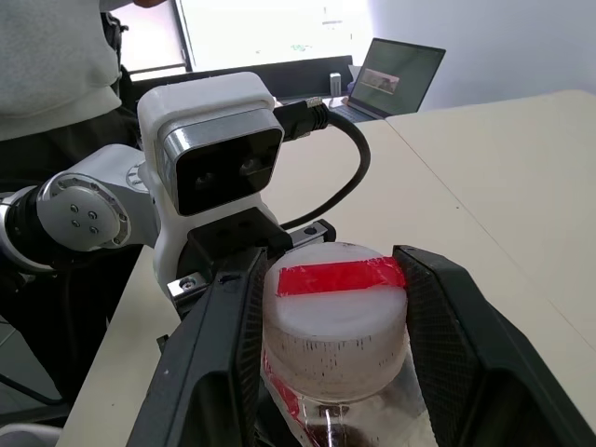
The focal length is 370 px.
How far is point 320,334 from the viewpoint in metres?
0.080

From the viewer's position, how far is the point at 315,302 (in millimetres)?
87

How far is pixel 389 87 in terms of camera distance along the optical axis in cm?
109.3

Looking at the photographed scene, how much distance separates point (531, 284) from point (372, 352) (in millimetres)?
318

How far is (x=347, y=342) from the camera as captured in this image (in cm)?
8.0

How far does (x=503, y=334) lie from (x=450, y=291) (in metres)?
0.012

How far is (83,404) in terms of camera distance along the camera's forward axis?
0.273 meters

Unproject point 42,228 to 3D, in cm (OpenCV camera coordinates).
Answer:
(-16.6, 0.4, 23.8)

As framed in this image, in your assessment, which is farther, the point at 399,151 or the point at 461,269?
the point at 399,151

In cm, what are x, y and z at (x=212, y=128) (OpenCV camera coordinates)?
(-2.6, -3.0, 11.8)

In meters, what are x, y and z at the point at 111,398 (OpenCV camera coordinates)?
(-0.140, 0.135, 0.276)

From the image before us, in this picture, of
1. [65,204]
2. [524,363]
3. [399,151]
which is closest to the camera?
[524,363]

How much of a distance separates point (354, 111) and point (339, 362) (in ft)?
3.838

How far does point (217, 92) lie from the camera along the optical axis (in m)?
0.123

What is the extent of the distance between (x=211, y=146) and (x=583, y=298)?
0.348 m

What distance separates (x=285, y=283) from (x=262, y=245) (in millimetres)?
62

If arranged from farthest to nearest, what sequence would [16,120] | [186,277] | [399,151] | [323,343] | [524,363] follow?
[399,151] > [16,120] > [186,277] > [323,343] > [524,363]

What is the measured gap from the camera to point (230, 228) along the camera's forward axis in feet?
0.524

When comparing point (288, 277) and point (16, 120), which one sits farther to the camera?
point (16, 120)

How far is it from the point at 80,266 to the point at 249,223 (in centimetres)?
18.4

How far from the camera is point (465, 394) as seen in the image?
6.2 centimetres

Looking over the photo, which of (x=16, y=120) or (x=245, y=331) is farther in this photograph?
(x=16, y=120)

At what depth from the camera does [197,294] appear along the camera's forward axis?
139mm
